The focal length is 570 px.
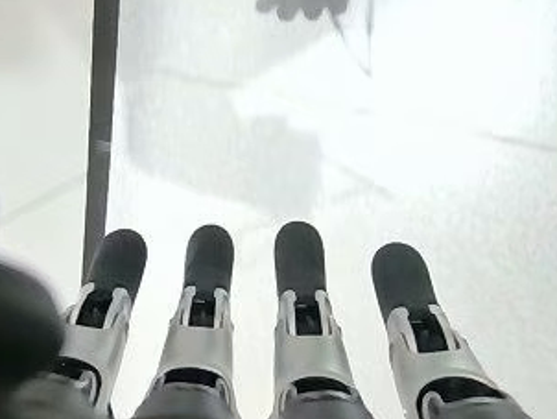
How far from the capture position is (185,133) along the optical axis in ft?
1.90

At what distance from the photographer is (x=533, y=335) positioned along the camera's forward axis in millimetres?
591

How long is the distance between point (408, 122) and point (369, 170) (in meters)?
0.06

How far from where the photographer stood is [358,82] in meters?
0.54

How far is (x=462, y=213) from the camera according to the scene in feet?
1.85

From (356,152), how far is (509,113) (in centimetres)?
13.1

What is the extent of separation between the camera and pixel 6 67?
39.0 centimetres

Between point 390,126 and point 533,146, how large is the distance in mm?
121

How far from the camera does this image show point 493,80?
20.70 inches

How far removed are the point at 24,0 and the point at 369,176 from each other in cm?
33.6

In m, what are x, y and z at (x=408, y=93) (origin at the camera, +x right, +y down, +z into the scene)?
(0.116, -0.105, 0.538)

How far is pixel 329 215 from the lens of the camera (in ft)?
1.91

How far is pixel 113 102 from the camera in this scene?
0.58 metres

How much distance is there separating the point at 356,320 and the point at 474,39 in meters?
0.29

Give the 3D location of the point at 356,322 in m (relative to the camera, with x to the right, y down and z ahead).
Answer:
(0.080, 0.117, 0.613)

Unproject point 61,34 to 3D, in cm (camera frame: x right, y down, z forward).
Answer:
(-17.4, -14.1, 44.9)

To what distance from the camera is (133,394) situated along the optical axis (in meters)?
0.68

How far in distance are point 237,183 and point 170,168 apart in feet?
0.24
